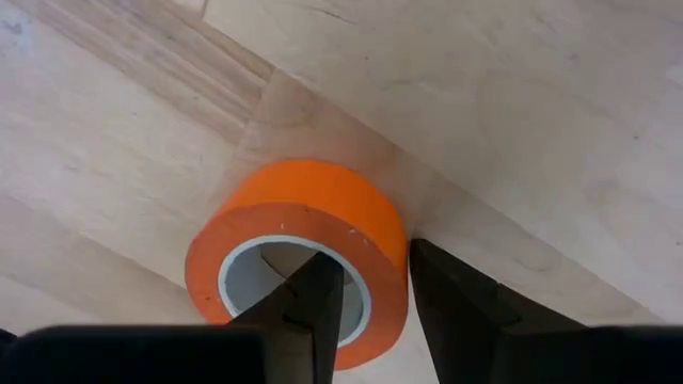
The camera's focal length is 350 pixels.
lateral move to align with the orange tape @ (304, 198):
19 mm to the left
